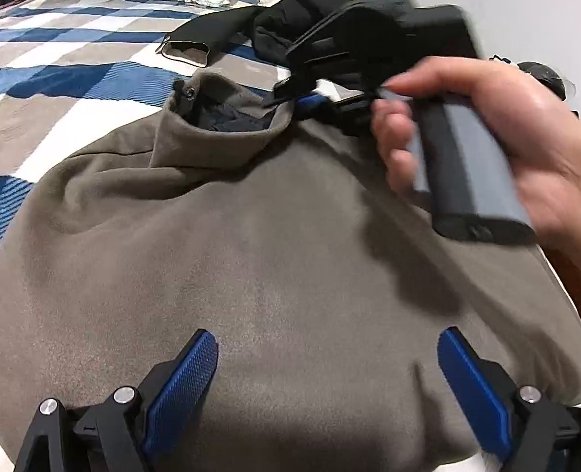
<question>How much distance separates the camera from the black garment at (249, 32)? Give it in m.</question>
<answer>around 0.683 m</answer>
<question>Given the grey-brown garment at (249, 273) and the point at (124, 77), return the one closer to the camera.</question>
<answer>the grey-brown garment at (249, 273)</answer>
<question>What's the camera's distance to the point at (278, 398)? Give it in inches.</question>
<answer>around 4.3 in</answer>
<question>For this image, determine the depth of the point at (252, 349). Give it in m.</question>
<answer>around 0.125 m</answer>
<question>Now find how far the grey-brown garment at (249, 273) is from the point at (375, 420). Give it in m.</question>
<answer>around 0.094 m</answer>
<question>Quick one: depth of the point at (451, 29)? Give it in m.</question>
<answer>around 0.126 m</answer>
